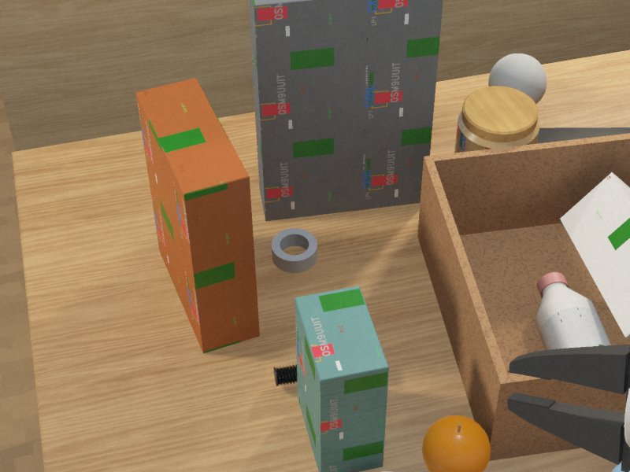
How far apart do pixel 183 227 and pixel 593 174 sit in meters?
0.466

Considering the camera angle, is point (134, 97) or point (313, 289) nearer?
point (313, 289)

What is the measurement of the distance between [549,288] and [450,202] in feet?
0.484

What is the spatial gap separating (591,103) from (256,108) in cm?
46.5

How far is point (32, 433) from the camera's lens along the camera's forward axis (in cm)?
211.0

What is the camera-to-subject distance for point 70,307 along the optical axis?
122.6cm

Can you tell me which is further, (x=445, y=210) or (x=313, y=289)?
(x=313, y=289)

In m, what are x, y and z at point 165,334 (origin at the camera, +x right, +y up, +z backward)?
(-0.155, -0.102, -1.200)

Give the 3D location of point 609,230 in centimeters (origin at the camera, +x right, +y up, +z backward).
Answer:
(29.8, 0.5, -117.2)

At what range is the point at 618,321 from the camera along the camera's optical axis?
3.595ft

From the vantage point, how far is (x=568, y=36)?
1.716m

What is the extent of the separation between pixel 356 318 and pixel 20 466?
1235 millimetres

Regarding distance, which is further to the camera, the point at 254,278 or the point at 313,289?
the point at 313,289

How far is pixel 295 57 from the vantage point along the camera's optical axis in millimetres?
1157

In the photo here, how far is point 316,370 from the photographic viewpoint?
976 millimetres

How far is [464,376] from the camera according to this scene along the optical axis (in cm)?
114.3

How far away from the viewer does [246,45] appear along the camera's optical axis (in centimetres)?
158.3

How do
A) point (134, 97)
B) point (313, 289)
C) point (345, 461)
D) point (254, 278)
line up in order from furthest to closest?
point (134, 97)
point (313, 289)
point (254, 278)
point (345, 461)

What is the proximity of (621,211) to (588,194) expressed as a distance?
0.198ft

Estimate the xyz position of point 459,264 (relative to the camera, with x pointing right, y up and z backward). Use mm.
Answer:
(138, -27, -1106)

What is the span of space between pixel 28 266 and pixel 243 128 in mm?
323

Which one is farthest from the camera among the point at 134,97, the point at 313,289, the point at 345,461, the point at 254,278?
the point at 134,97

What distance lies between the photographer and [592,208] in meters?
1.210
